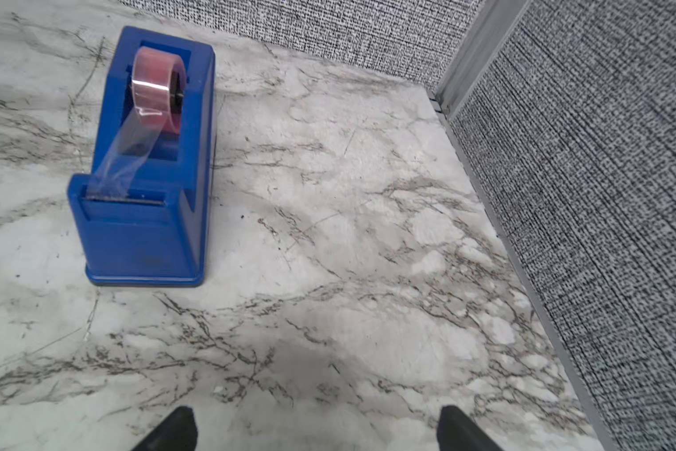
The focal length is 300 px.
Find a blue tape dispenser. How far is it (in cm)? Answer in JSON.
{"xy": [139, 204], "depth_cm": 13.5}
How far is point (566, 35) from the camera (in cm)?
33.4
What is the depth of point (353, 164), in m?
0.30
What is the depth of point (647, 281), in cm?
25.4
